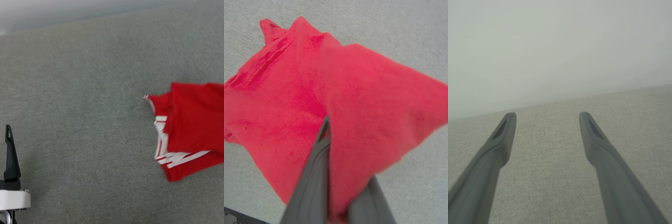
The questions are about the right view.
1. Let me know the depth of the pale wall located at column 540, row 42.
[a] 34 inches
[b] 19 inches
[c] 11 inches
b
2. What is the distance between the camera and the spot at pixel column 564, row 139?
[a] 5 inches
[b] 10 inches
b
3. distance camera the spot at pixel column 457, row 92
[a] 14 inches
[b] 20 inches
b
4. Which is the closer of the two, the spot at pixel column 487, row 127 or the spot at pixel column 561, row 50?
[a] the spot at pixel column 561, row 50
[b] the spot at pixel column 487, row 127
b
